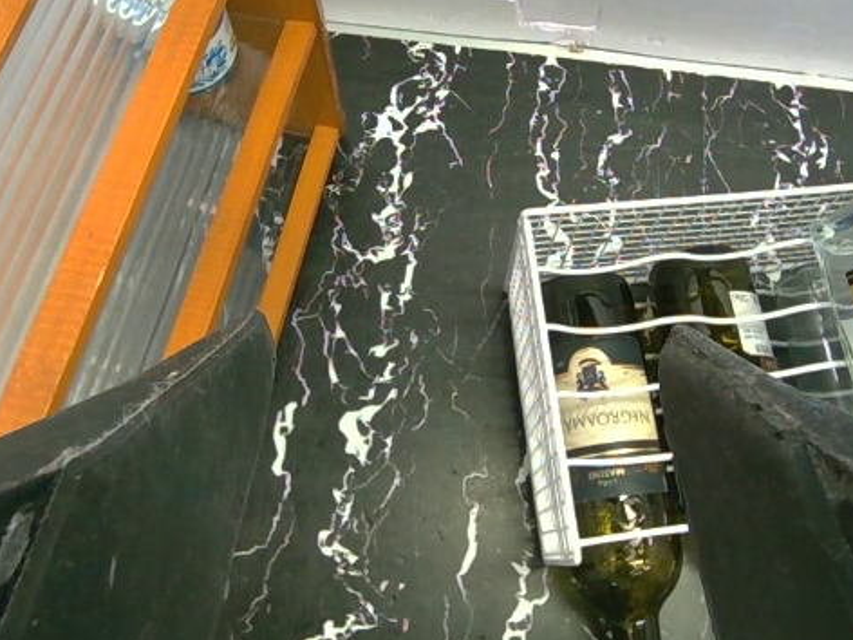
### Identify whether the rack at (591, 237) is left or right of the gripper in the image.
Right

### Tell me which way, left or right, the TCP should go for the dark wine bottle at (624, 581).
Right

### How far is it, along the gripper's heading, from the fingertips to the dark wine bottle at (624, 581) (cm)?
About 5.8 cm

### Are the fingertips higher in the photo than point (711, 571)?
Yes

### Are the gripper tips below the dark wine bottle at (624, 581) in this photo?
No

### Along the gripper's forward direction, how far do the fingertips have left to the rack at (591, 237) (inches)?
About 10.0 in

